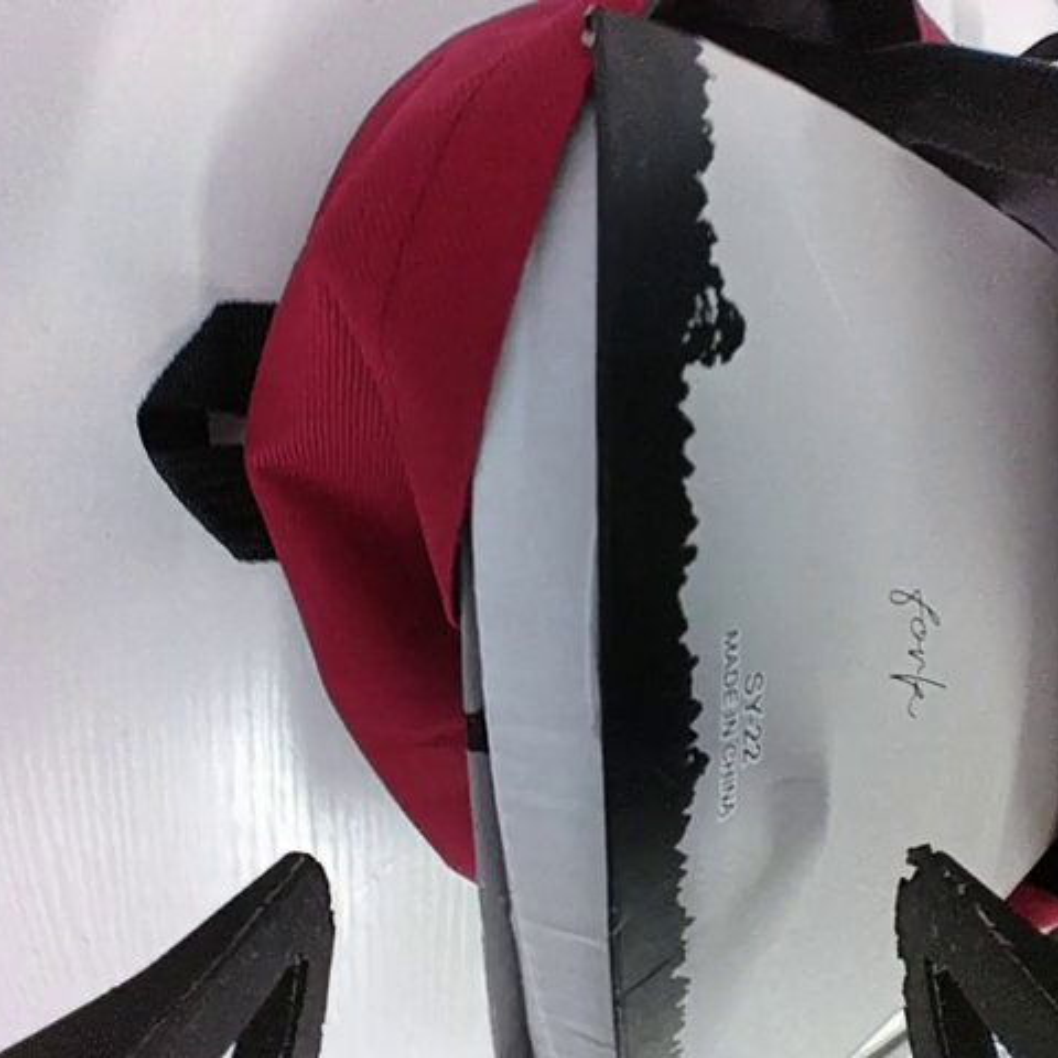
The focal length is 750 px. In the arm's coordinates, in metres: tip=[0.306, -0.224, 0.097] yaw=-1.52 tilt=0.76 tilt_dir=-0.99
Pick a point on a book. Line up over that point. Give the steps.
Book: at (887, 508)
Spot straight below the gripper: (627, 895)
Offset right in the picture: about 0.044 m
Offset up in the picture: about 0.052 m
Picture right, in the arm's axes = (cos(yaw), sin(yaw)) = (cos(-1.52), sin(-1.52)) = (0.051, -0.999)
Picture up, in the arm's axes = (-sin(yaw), cos(yaw)) = (0.999, 0.051)
Move = offset right * picture right + offset up * picture up = 0.044 * (0.051, -0.999) + 0.052 * (0.999, 0.051) = (0.054, -0.041) m
Goal = tip + move = (0.306, -0.224) + (0.054, -0.041) = (0.360, -0.265) m
Length of the move = sqrt(0.054^2 + (-0.041)^2) = 0.068 m
Lined up before moving (within 0.02 m)? 0.068 >= 0.02, so no
